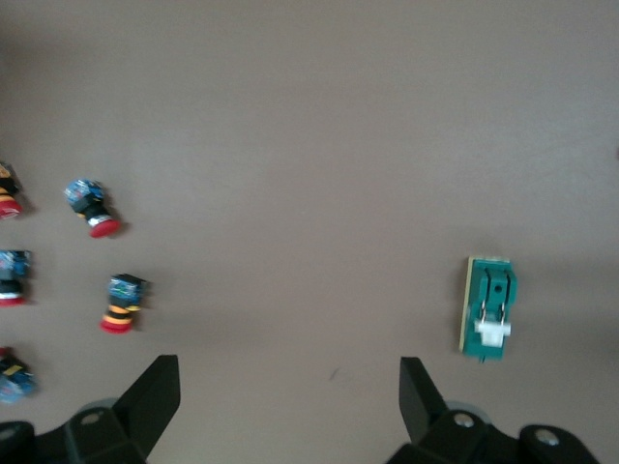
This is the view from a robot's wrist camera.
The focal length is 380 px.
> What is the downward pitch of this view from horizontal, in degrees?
about 83°
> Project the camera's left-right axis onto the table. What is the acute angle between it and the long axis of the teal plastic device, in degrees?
about 86°
